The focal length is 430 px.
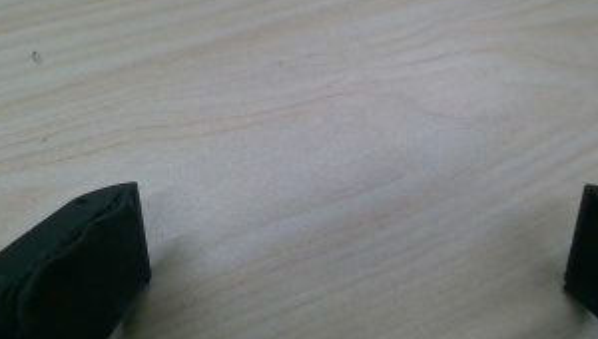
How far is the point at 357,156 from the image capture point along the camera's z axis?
10.9cm

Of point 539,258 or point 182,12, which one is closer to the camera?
point 539,258

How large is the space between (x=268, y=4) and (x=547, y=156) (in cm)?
9.1

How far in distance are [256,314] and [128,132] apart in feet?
0.19

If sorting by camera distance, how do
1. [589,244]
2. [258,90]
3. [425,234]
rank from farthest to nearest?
[258,90] > [425,234] > [589,244]

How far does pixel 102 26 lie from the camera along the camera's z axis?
0.438ft

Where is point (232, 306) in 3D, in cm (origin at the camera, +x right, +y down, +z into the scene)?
(-1.4, 3.0, 9.4)

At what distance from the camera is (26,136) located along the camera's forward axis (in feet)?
0.38

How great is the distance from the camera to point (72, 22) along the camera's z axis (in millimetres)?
135

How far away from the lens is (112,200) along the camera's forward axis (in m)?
0.08

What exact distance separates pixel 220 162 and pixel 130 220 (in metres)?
0.03

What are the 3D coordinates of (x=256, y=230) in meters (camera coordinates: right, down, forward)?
(-0.010, 0.014, 0.101)

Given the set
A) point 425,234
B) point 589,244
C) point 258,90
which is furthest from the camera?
point 258,90

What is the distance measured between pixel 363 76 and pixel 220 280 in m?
0.07

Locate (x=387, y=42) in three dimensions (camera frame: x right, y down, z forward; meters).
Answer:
(0.026, -0.037, 0.126)

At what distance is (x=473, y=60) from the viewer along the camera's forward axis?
122 mm

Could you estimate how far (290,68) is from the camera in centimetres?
12.3

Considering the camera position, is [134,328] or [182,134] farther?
[182,134]

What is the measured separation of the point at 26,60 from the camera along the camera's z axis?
12.9 cm

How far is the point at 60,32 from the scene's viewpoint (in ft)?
0.44

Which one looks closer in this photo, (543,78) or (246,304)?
(246,304)

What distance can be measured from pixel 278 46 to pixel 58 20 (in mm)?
68

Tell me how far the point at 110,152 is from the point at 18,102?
33 millimetres
